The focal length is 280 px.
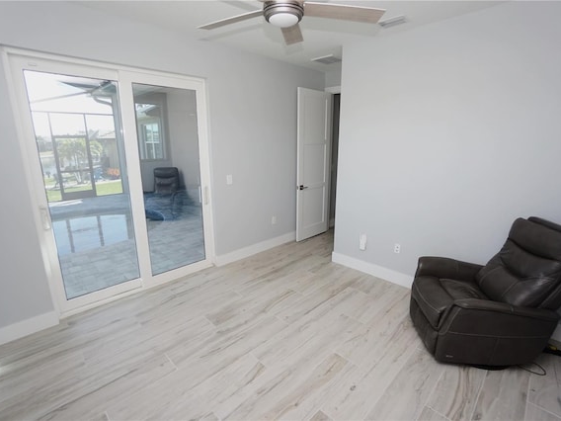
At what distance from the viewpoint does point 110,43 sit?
2543 millimetres

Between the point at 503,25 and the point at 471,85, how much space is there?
0.46 meters

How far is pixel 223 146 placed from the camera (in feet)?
11.6

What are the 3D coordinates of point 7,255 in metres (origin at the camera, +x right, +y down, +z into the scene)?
(-2.17, 0.36, 2.31)

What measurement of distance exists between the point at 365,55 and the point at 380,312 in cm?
272

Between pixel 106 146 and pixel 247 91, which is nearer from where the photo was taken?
pixel 106 146

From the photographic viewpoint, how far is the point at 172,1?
2254 millimetres

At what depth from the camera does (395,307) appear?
279 centimetres

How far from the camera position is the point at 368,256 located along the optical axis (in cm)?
349

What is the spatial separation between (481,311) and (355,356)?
0.95m

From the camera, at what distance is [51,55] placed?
234 cm

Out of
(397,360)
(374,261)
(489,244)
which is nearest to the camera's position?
(397,360)

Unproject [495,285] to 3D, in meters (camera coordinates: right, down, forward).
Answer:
(1.68, 0.58, 2.16)

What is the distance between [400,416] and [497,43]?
2.91 m

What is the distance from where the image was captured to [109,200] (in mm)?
2899

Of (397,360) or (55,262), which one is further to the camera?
(55,262)

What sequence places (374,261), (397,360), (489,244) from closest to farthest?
1. (397,360)
2. (489,244)
3. (374,261)

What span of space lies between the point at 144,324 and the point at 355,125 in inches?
119

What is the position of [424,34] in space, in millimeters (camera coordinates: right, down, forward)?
(1372, -1680, 2654)

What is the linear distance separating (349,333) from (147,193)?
2.51 meters

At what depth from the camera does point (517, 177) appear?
236 centimetres

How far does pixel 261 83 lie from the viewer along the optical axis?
377 centimetres

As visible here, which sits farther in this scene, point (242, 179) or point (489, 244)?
point (242, 179)
